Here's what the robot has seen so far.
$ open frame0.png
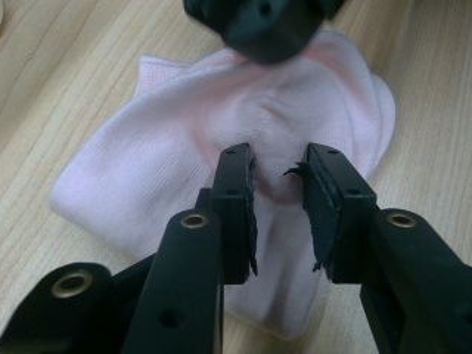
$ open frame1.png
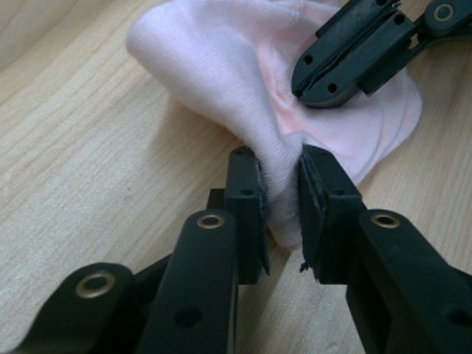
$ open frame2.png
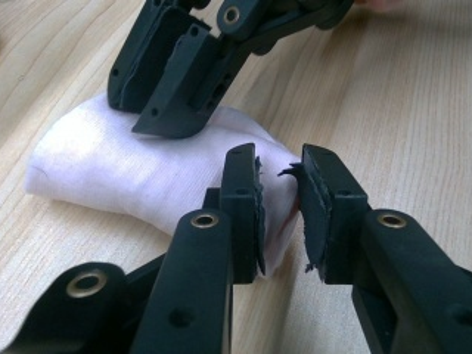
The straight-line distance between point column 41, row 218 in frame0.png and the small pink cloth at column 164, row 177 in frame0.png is 54 millimetres.
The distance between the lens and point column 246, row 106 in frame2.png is 150 millimetres.
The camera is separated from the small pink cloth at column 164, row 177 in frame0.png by 98 millimetres.
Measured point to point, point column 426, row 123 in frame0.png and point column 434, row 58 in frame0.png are 37 millimetres apart.
